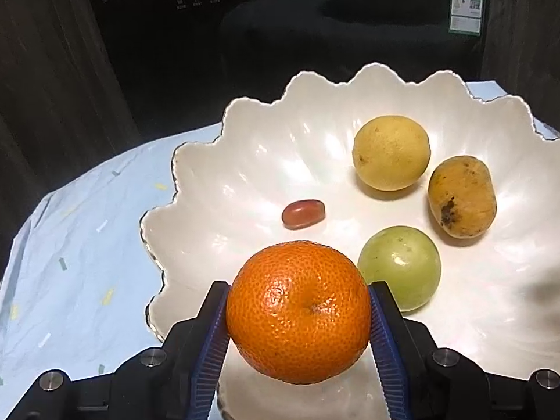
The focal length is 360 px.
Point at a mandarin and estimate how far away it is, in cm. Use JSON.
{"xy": [297, 308], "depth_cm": 9.6}
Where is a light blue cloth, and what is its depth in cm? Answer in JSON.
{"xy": [78, 285], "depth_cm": 23.5}
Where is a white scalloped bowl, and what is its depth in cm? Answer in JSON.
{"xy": [520, 301], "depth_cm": 18.2}
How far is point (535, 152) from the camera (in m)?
0.22
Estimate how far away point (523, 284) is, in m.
0.19
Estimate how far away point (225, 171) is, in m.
0.24
